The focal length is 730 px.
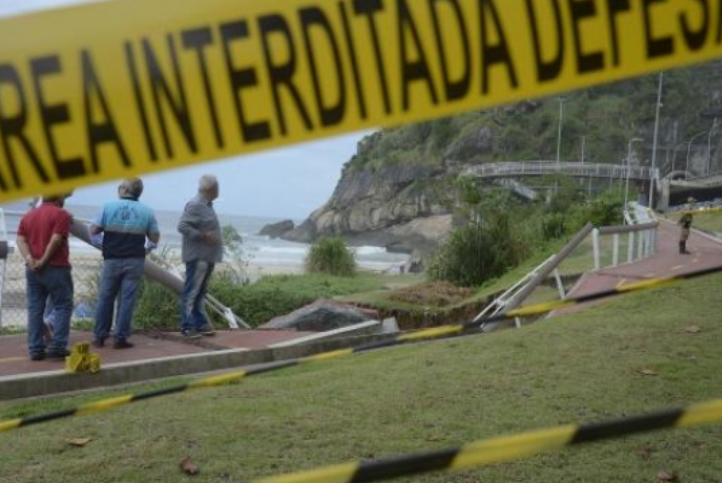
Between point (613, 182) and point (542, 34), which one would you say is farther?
point (613, 182)

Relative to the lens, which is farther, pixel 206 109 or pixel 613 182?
pixel 613 182

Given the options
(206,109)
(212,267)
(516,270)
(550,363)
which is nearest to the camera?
(206,109)

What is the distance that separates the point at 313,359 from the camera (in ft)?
9.47

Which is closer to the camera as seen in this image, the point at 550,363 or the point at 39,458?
the point at 39,458

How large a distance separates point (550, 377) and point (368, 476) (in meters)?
3.38

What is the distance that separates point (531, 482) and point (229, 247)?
13.0 metres

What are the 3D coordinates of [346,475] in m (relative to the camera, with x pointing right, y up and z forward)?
(-0.03, -0.49, 1.54)

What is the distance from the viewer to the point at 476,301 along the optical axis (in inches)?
485

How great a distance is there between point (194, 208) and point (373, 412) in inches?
151

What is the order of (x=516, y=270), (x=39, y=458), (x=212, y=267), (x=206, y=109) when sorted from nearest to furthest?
1. (x=206, y=109)
2. (x=39, y=458)
3. (x=212, y=267)
4. (x=516, y=270)

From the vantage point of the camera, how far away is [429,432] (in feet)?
12.3

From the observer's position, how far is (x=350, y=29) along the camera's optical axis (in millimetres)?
1616

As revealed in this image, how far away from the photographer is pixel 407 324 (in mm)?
11875

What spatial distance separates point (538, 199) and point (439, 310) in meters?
28.0

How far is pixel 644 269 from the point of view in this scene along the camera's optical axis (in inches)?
502

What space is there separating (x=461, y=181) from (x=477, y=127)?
59252mm

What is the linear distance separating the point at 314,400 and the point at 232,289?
7903 mm

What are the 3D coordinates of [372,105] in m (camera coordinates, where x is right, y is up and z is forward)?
(0.03, 0.30, 1.63)

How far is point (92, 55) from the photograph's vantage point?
151 centimetres

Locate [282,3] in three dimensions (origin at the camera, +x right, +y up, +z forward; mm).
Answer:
(-171, 516, 1595)

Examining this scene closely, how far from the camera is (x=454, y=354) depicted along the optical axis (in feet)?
18.6

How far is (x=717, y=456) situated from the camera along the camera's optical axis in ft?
11.3
